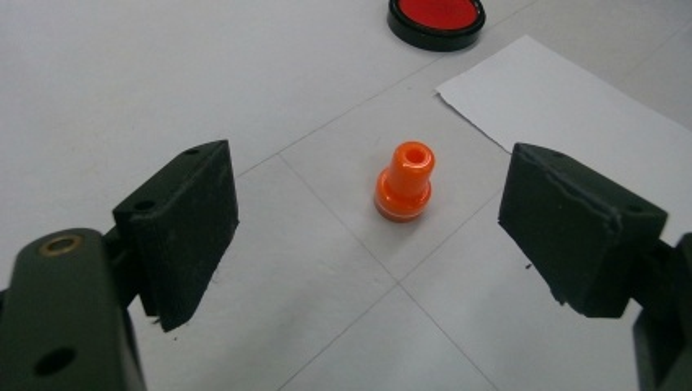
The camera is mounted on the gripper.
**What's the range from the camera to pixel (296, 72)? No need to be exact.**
22cm

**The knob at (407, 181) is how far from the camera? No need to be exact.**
15cm

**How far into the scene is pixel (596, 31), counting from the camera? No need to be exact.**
26cm

